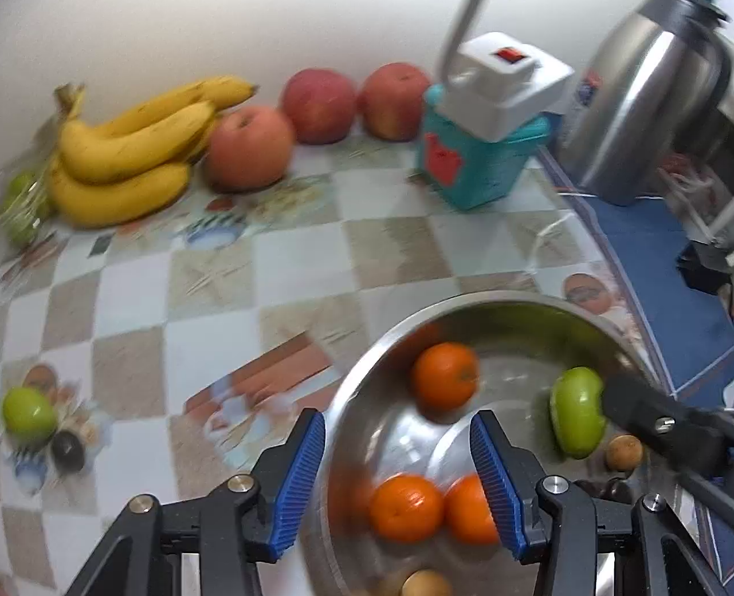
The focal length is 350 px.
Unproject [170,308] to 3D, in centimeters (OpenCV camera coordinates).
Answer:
(-13.4, 0.5, 21.3)

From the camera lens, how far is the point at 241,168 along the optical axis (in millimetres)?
243

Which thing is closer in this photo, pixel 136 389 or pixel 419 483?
pixel 419 483

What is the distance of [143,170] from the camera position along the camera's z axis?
23.5 centimetres

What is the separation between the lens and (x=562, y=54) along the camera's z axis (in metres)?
0.331

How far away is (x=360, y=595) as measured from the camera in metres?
0.119

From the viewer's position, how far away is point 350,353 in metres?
0.207

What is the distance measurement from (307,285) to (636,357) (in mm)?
226

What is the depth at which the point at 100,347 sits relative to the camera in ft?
0.641

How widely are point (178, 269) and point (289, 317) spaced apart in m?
0.096

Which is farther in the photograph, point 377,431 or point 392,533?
point 377,431

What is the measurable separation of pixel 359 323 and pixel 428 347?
4.8 centimetres

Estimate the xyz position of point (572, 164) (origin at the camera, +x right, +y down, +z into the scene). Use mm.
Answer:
(220, -152, 319)

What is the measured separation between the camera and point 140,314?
20.9cm

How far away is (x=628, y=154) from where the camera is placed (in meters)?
0.269

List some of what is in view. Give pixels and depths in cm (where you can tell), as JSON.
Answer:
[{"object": "dark fruit", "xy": [69, 450]}, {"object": "steel bowl", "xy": [365, 373], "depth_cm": 17.0}, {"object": "teal box", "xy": [473, 161], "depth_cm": 23.1}, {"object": "small green fruit", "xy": [27, 416]}, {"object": "steel jug", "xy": [651, 104], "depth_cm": 21.6}]

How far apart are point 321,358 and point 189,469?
10.5cm

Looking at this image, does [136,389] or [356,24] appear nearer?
[136,389]
